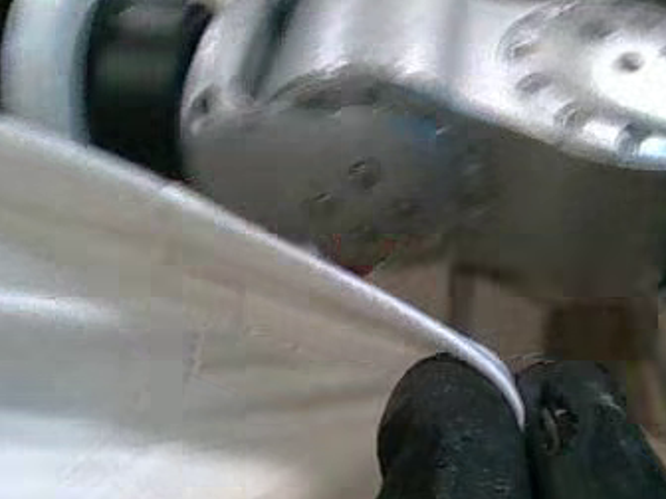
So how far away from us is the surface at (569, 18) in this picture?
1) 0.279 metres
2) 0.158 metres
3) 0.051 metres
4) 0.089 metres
2
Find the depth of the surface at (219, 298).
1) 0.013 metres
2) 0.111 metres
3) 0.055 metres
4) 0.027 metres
2
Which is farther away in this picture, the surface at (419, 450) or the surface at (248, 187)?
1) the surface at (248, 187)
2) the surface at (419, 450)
1
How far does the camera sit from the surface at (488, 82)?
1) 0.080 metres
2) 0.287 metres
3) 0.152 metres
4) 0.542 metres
3
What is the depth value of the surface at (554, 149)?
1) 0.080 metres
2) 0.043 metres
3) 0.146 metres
3
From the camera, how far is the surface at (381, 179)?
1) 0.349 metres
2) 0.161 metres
2
